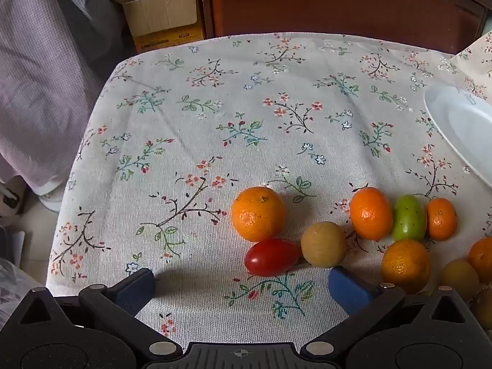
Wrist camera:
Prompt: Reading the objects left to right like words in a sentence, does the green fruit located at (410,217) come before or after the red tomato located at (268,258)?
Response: after

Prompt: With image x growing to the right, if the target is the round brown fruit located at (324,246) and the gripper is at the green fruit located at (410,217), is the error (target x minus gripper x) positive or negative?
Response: negative

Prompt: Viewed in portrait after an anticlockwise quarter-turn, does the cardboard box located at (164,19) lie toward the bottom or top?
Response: bottom

